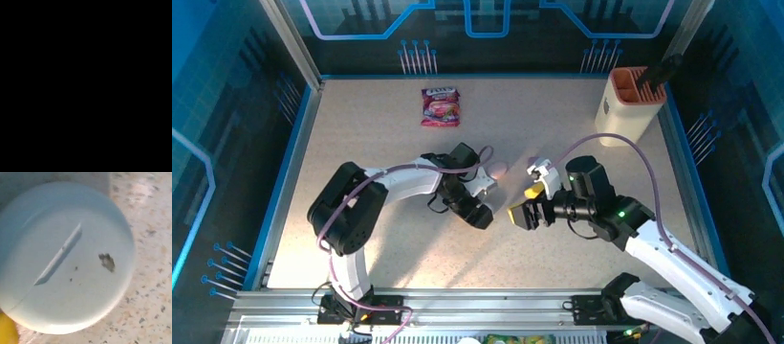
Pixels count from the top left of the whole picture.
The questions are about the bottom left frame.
Grasp planning: width of the round white charging case at pixel [60, 257]?
Answer:
4.7 cm.
